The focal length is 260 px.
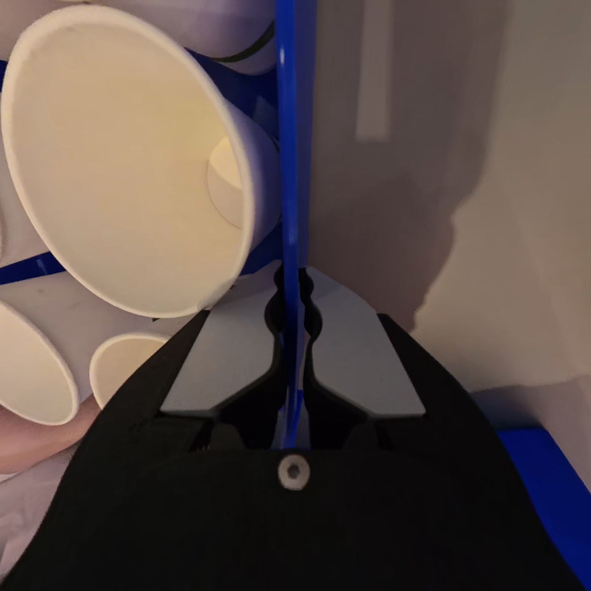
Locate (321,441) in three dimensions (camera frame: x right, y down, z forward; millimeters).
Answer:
(24, 131, 240)

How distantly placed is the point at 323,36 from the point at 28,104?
13.8cm

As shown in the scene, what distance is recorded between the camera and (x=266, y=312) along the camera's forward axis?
93mm

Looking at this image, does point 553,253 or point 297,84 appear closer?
point 297,84

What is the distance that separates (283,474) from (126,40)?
109mm

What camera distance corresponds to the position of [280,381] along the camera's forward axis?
0.259 feet

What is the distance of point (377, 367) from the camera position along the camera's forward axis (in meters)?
0.075

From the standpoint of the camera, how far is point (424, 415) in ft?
0.207

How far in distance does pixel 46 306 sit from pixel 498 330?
25.8 centimetres

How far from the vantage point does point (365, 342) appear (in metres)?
0.083

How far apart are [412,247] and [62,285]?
8.05 inches

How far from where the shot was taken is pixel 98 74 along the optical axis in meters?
0.080

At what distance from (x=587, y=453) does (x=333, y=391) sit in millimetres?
237

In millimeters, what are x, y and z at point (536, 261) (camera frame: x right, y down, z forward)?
(137, -19, 148)

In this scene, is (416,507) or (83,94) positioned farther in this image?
(83,94)

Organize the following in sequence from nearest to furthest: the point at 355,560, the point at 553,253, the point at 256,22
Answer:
the point at 355,560 → the point at 256,22 → the point at 553,253

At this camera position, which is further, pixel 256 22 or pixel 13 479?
pixel 13 479

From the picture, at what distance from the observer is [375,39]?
0.432ft

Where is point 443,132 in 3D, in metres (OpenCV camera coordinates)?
(0.079, -0.087, 0.138)

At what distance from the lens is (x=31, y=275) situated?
0.188 meters

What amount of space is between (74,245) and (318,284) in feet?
0.310

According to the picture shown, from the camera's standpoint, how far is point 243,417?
0.067 meters

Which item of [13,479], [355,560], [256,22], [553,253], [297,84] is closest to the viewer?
[355,560]
